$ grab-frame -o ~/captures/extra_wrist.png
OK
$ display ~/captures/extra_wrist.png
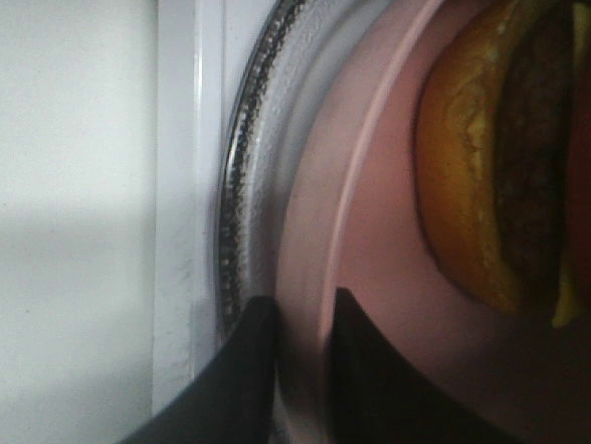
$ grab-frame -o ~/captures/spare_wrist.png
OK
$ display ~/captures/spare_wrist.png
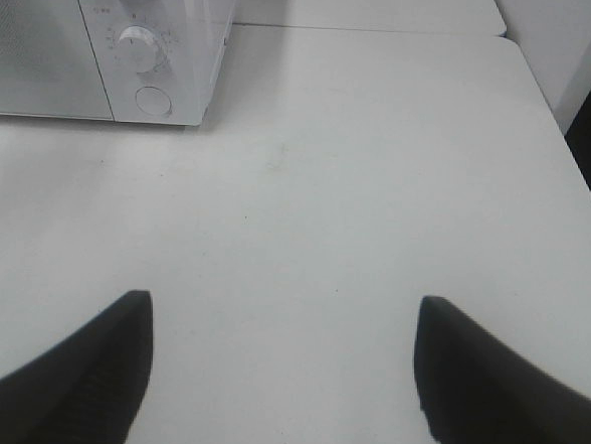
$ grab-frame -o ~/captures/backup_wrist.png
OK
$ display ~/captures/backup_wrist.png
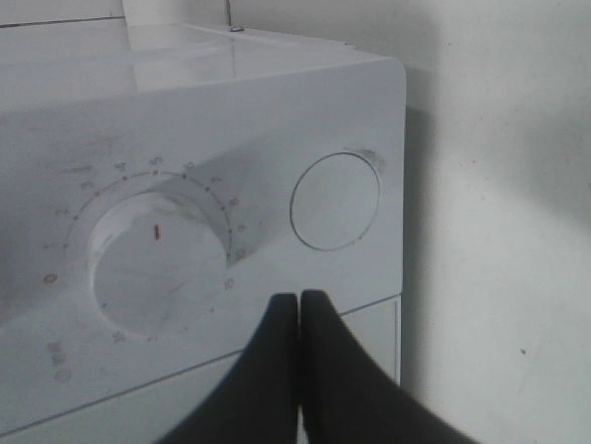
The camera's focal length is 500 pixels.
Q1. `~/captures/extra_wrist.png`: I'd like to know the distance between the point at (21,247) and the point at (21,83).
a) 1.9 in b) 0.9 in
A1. a)

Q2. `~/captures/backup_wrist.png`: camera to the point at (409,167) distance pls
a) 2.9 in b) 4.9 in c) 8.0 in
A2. c)

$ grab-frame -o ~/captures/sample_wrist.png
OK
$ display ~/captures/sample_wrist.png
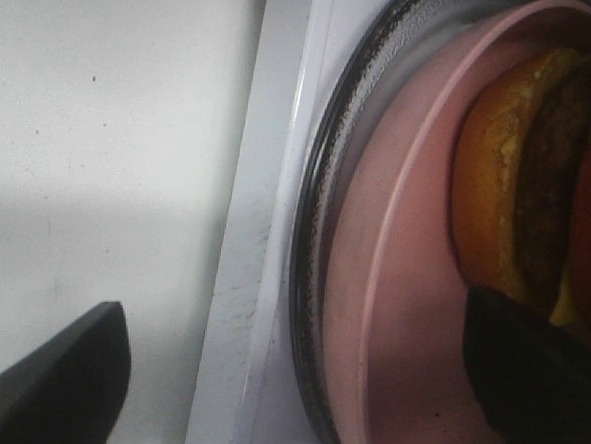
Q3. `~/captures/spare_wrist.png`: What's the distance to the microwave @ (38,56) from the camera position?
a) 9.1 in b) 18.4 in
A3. b)

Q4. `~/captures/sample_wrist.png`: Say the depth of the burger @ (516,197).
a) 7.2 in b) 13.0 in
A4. a)

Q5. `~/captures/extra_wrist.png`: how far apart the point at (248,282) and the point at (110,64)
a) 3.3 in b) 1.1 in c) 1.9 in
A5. a)

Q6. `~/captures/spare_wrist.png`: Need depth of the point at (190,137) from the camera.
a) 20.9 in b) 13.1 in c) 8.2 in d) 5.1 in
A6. a)

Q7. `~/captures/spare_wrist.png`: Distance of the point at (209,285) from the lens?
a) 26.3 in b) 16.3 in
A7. b)

